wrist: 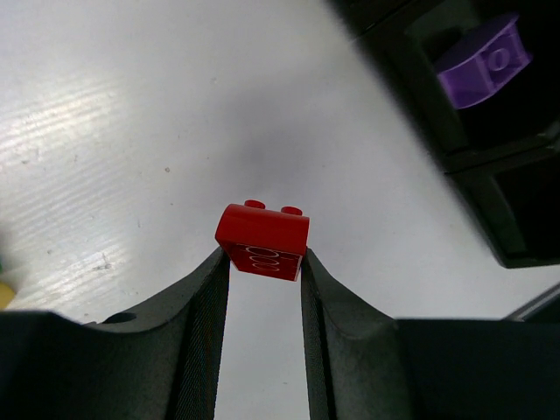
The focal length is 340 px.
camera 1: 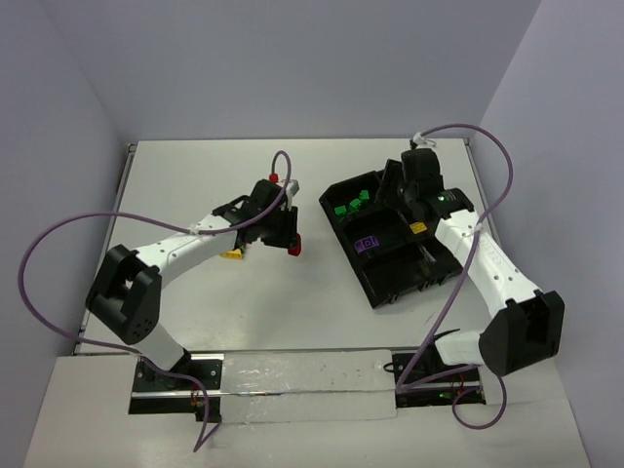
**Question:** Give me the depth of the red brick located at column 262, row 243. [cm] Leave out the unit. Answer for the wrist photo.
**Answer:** 12.1

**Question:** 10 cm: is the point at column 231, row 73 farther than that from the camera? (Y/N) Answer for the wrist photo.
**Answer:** Y

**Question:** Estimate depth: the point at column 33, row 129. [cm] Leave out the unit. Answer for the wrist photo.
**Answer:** 19.2

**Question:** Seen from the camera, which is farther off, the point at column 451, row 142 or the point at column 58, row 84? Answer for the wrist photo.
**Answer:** point at column 451, row 142

